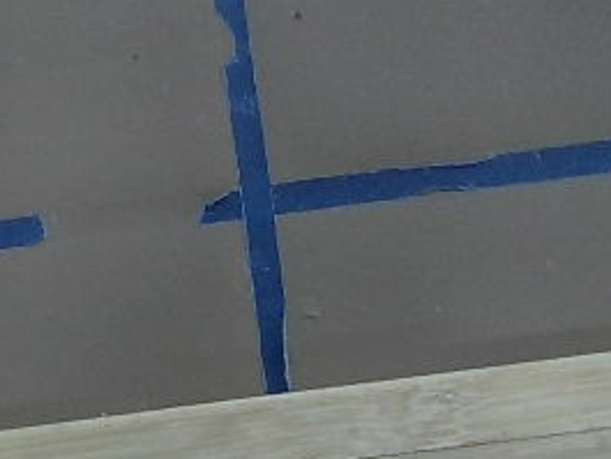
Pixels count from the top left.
> Looking at this photo, what's the depth of the spot at (536, 423), in meters?
0.327 m
> For this image, determine the depth of the spot at (28, 28). (in meters)
0.350 m
> Camera distance of the spot at (395, 455), in meters?
0.330 m
> Depth to the spot at (446, 111), please. (in meters)
0.341 m
